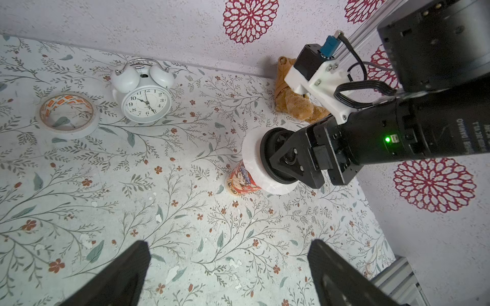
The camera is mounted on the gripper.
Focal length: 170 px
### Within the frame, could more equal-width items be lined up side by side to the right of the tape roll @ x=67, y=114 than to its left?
yes

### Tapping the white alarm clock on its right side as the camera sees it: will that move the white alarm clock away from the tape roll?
no

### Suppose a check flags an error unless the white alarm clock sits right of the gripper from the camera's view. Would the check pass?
no

